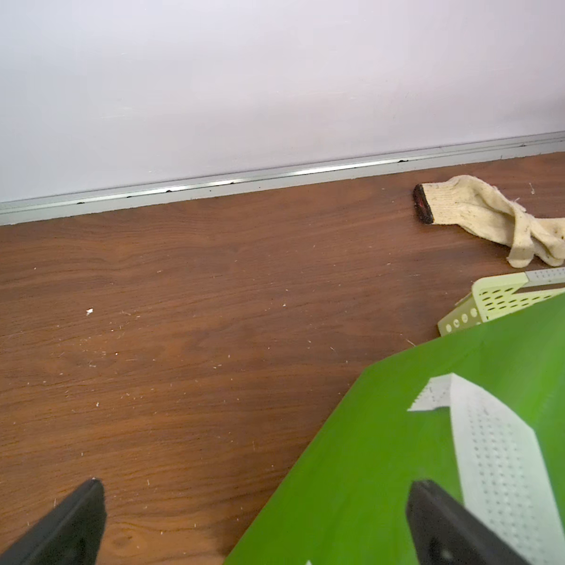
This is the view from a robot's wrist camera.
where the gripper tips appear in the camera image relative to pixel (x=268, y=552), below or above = Above
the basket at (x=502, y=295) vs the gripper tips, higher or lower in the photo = Higher
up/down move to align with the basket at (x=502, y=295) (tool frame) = 6 cm down
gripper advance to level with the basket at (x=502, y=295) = 25 cm
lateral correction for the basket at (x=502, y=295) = Right
